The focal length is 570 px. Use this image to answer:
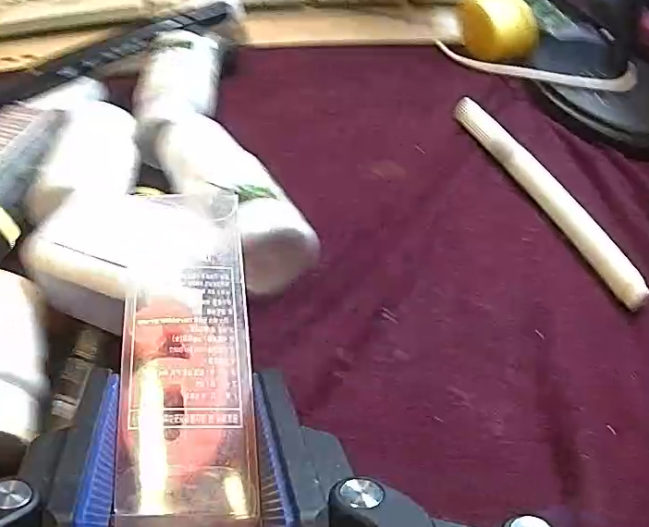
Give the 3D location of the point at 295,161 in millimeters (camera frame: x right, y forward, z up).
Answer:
(-12, 250, 45)

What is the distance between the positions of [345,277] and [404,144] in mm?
85

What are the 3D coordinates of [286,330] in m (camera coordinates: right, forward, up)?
(-0.013, 0.190, -0.022)

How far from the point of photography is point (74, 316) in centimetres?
16.4

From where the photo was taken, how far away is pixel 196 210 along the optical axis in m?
0.14

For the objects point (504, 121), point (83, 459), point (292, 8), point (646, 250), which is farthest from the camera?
point (292, 8)

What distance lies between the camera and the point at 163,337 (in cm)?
12.0

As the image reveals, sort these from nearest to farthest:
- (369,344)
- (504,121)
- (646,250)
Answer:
1. (369,344)
2. (646,250)
3. (504,121)

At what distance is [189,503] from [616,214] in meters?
0.22

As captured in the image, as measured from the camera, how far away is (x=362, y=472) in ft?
0.52

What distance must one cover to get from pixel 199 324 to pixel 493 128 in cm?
18.6

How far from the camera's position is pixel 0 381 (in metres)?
0.14

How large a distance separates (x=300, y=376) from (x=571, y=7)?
0.36 meters

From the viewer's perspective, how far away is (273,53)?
31.8 centimetres

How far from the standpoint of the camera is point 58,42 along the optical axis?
12.64 inches

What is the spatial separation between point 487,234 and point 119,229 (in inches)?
5.57

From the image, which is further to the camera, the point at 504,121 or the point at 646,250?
the point at 504,121

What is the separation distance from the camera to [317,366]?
182mm

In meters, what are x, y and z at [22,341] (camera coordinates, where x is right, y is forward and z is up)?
(-0.086, 0.147, -0.024)

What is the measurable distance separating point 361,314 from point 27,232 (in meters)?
0.13

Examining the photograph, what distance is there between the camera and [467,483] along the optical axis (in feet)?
0.52

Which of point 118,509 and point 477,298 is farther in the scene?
point 477,298
